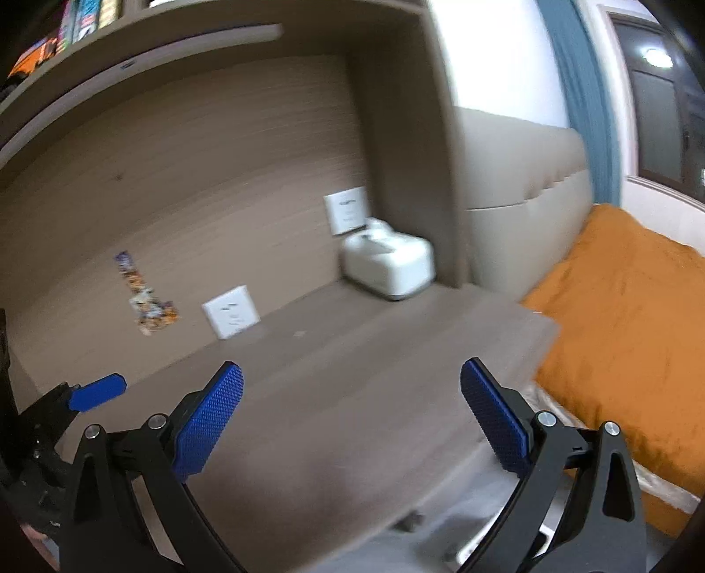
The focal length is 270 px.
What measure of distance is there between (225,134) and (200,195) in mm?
112

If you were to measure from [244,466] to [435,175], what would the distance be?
0.51 m

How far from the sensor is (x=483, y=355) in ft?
1.10

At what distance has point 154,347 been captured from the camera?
1.364ft

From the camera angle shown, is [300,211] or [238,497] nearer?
[238,497]

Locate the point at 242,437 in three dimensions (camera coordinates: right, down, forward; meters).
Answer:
(-0.140, 0.190, 0.294)

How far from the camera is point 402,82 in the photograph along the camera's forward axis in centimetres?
35.0

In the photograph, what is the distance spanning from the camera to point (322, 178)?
49.8 cm

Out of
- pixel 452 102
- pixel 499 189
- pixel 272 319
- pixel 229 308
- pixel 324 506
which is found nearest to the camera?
pixel 324 506

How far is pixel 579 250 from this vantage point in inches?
36.08

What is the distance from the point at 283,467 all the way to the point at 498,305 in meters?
0.41

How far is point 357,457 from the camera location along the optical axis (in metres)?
0.25

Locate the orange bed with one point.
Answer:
(625, 331)

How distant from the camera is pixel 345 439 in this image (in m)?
0.28

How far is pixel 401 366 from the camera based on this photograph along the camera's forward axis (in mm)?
356

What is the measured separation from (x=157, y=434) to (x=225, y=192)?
440 millimetres

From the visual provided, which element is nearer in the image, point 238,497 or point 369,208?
point 238,497

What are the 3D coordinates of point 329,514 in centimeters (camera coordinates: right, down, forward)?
(-2.1, 22.0, 19.8)
